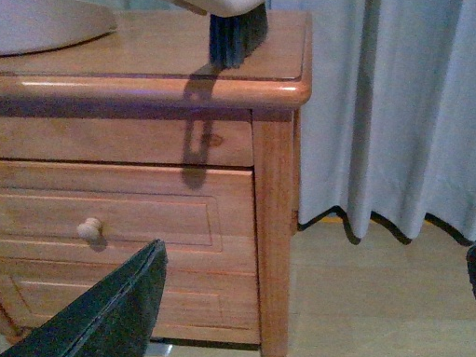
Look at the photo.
If a left-to-right scan line sweeps across the photo, does it pass the gripper after or before the wooden nightstand at pixel (x=123, y=144)? Format: JSON
Answer:
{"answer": "after"}
With the camera turning leftward, would whatever is at the centre of the current view leave the shot later or earlier than the wooden nightstand at pixel (x=123, y=144)? Format: JSON
Answer:
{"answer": "earlier"}
